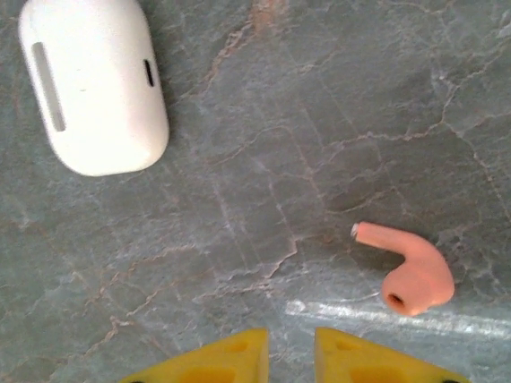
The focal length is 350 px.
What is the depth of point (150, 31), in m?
0.117
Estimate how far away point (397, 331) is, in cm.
11.3
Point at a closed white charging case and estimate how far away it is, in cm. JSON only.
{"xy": [94, 85], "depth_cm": 10.7}
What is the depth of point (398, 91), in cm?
9.4
